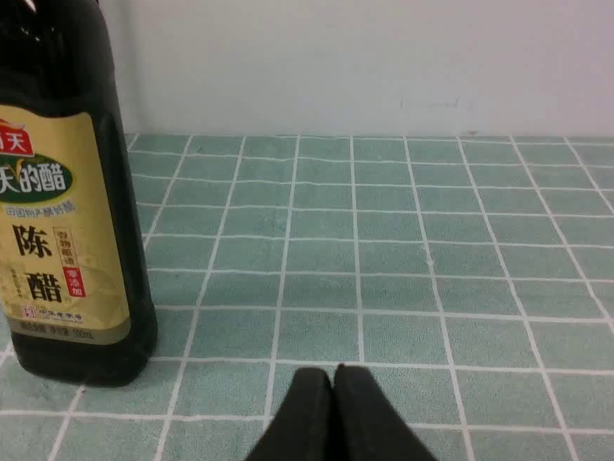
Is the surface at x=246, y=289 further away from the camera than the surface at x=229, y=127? Nope
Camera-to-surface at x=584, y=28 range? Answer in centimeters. Its depth is about 51.8 centimeters.
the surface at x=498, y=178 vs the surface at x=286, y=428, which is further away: The surface at x=498, y=178 is deeper.
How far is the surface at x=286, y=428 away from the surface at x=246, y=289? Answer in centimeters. I'd say 30.1 centimeters.
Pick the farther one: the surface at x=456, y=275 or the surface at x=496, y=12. The surface at x=496, y=12 is deeper.
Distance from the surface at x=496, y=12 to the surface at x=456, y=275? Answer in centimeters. The distance is about 23.8 centimeters.
